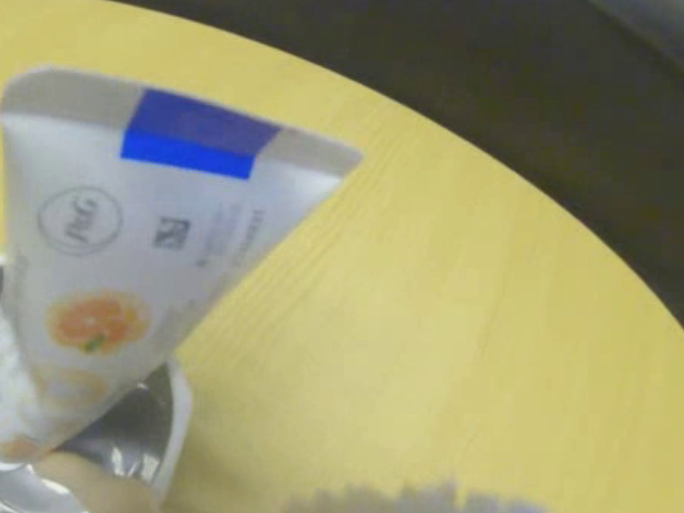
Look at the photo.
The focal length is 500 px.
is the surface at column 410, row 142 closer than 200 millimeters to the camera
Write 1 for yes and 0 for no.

0

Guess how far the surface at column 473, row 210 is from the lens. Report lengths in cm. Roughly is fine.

around 44 centimeters

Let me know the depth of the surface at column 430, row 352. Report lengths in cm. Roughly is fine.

around 35 centimeters

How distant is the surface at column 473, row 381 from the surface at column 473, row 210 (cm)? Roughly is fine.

around 17 centimeters

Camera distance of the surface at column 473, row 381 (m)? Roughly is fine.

around 0.35 meters

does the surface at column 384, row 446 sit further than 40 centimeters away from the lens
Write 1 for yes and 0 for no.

0

